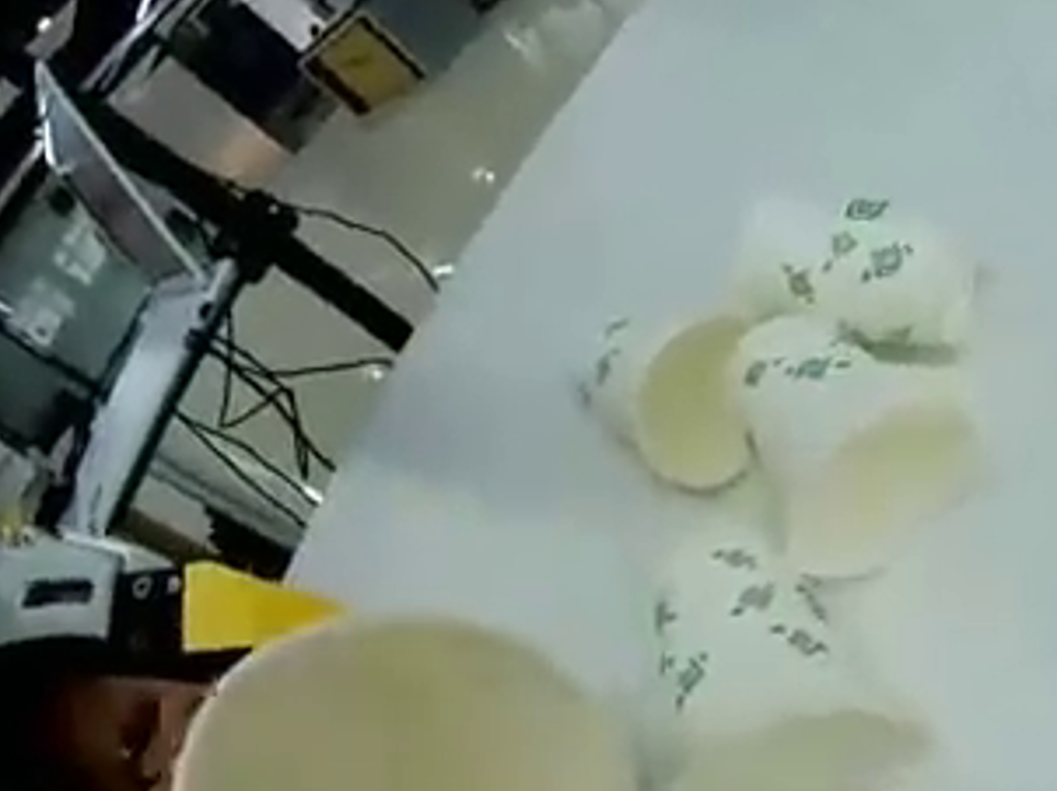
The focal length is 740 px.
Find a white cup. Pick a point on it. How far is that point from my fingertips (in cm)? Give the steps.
Where the fingertips would meet: at (674, 775), depth ≈ 12.8 cm
White cup: at (869, 449), depth ≈ 23.3 cm
Forward = object depth - fingertip depth = 23.3 - 12.8 = 10.5 cm
Right of the fingertips ≈ 7.4 cm
Down from the fingertips ≈ -6.4 cm
Total distance = sqrt(forward^2 + right^2 + down^2) = sqrt(10.5^2 + 7.4^2 + (-6.4)^2) = 14.4 cm
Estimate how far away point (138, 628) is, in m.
0.143
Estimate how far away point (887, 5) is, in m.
0.443
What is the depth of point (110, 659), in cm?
14.5
